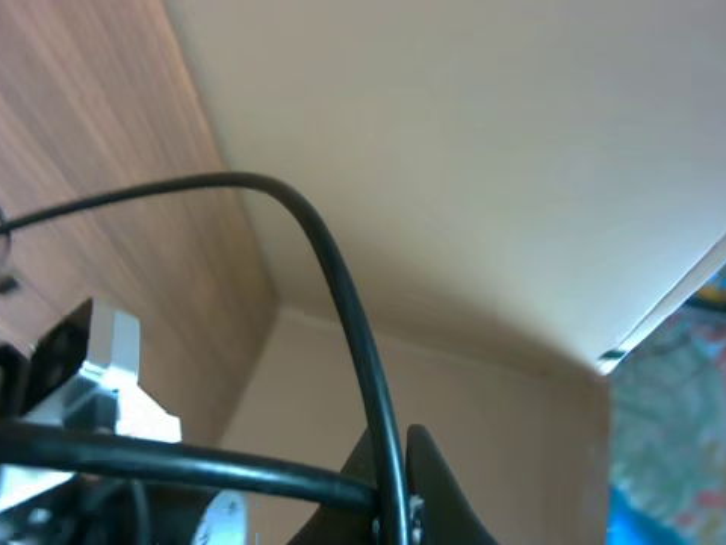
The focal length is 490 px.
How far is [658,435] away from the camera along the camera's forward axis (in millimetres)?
2501

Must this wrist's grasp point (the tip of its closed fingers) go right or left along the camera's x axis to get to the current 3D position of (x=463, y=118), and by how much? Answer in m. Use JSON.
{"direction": "right", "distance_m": 0.116}

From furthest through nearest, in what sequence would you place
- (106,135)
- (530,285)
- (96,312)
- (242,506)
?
(530,285) > (106,135) > (242,506) > (96,312)

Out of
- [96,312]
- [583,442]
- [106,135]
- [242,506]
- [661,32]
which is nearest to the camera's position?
[96,312]

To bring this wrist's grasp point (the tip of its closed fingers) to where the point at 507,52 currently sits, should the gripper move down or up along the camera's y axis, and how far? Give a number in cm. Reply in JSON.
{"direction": "up", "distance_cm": 26.5}

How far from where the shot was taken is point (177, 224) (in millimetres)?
710

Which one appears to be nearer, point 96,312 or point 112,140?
point 96,312

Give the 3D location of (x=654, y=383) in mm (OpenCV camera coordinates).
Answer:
(1653, 632, 2644)

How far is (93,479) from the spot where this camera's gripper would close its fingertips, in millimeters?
231

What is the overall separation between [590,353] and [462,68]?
26.12 inches

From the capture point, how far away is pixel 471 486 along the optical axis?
97.4 cm

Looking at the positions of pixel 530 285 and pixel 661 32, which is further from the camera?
pixel 530 285

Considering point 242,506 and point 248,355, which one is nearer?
point 242,506

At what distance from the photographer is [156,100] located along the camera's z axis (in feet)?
2.00

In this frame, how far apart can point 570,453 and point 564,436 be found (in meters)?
0.04

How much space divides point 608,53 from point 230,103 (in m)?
0.48

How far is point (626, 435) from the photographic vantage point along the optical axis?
2509mm

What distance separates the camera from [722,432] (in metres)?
2.49

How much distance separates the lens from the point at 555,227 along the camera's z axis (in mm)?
692

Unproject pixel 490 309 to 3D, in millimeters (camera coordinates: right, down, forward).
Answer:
(245, 71, 922)

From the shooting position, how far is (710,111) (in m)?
0.48

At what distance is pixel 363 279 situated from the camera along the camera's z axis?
0.97m

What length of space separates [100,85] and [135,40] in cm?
7.2

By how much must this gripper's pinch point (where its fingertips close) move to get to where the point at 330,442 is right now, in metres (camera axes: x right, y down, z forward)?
(-0.072, 0.321, 0.935)

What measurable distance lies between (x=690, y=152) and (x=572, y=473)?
0.71 metres

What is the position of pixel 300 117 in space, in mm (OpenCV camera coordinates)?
(-83, -209, 669)

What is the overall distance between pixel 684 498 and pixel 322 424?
90.49 inches
